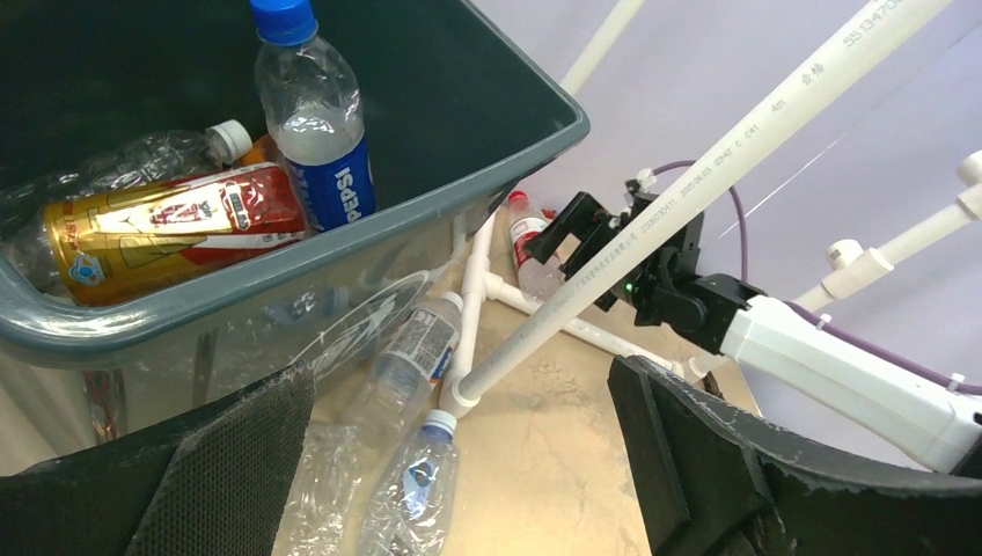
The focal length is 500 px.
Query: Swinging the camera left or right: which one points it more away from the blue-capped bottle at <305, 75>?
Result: right
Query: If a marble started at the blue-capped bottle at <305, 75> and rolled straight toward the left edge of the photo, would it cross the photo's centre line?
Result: no
